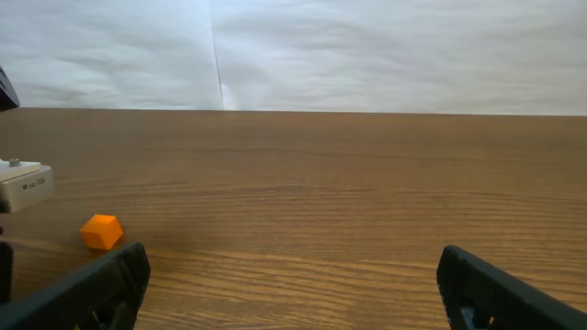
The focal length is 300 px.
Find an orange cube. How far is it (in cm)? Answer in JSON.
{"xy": [101, 230], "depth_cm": 31.6}
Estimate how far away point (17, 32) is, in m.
0.61
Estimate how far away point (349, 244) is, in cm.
32.3
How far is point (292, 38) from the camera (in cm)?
55.1
